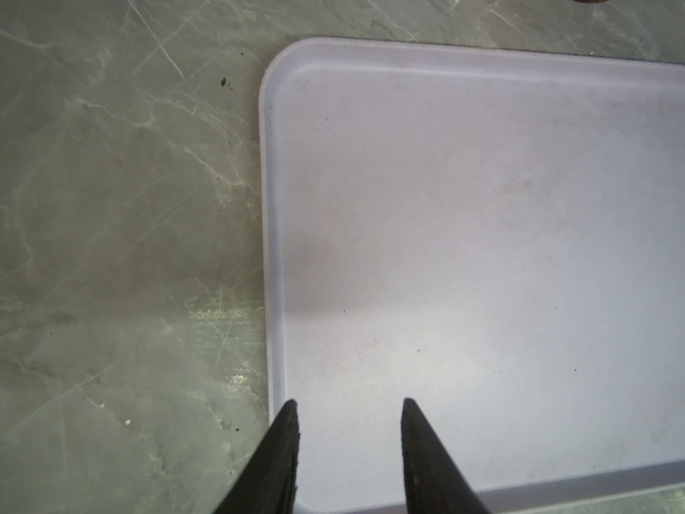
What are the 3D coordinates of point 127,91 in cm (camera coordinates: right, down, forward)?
(-11.6, -8.4, 15.8)

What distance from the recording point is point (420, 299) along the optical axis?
181 mm

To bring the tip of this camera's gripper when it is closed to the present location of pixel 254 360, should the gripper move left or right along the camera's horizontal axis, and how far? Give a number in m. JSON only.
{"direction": "left", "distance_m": 0.054}

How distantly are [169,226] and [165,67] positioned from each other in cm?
8.2

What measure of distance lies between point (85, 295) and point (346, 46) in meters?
0.193

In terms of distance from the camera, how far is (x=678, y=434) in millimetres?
209

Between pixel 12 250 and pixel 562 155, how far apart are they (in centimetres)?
32.7

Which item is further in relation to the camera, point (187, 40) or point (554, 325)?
point (554, 325)

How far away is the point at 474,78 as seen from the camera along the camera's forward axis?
0.175 meters

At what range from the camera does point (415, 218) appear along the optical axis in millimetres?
177

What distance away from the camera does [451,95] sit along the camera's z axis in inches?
6.87

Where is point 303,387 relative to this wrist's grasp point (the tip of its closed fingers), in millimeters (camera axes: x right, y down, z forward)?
(-25, 24, 81)

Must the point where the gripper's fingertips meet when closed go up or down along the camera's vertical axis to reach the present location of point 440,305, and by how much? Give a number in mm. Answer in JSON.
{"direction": "up", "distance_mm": 21}

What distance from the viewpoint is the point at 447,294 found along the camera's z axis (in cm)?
18.2

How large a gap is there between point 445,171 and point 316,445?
0.177 m

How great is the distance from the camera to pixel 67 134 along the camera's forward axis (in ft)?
0.514

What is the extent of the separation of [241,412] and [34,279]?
0.427 feet

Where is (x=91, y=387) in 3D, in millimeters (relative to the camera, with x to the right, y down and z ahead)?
(-139, 68, 166)

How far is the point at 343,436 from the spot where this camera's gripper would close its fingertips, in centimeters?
10.2

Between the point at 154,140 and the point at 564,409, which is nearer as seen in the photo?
the point at 154,140

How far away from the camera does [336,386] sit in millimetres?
178

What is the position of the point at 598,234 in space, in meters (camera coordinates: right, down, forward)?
(0.176, -0.015, 0.192)

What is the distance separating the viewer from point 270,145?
0.531 ft

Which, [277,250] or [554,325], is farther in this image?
[554,325]

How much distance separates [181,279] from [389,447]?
0.524 feet
